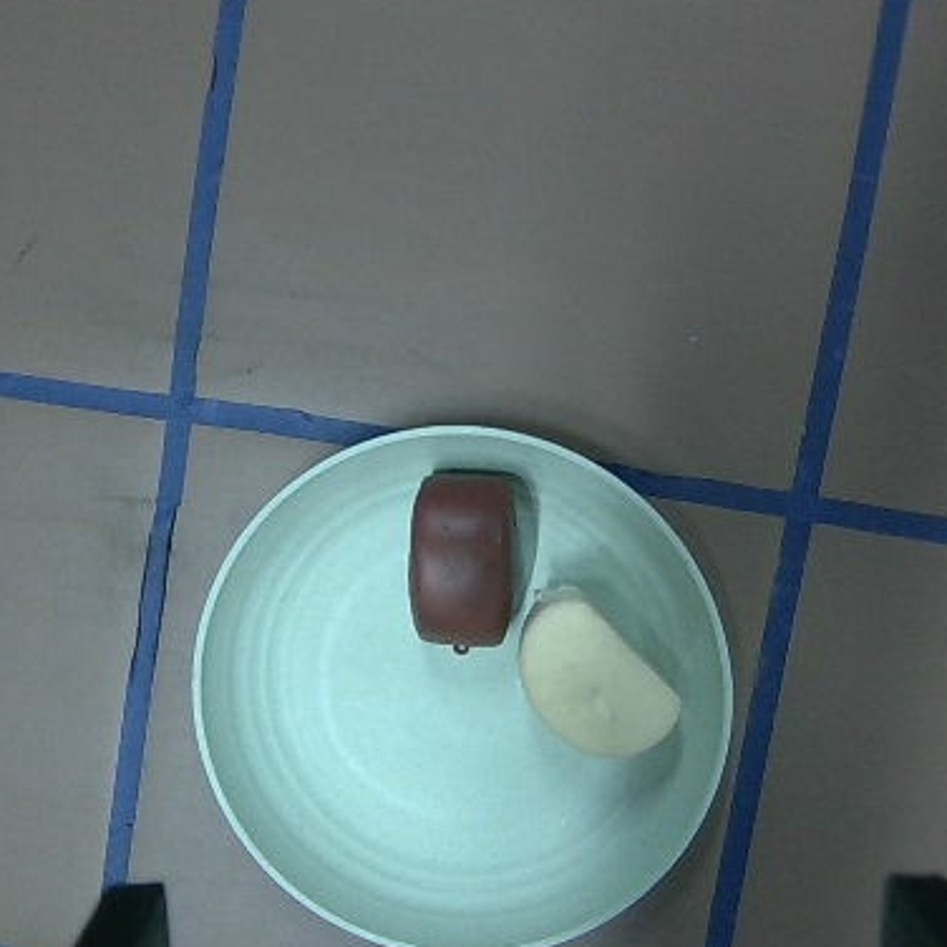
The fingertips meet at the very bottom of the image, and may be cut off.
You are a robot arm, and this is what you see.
The cream bun near 600,673, left or right of the fingertips, and how much? Use cm.
For the cream bun near 600,673: 4.9 centimetres to the right.
left or right to line up w/ the plate near 348,764?
Left for the plate near 348,764.
Tell me the gap between the fingertips and the brown bun near 467,555. Use cm.
Distance is 25.4 centimetres.
Advance the TCP 44 centimetres along its approach direction: would it remain short of the cream bun near 600,673?
No
How far forward, along the gripper's axis, is the plate near 348,764 from the tips of the jaws? Use cm.
Approx. 29.4 centimetres.
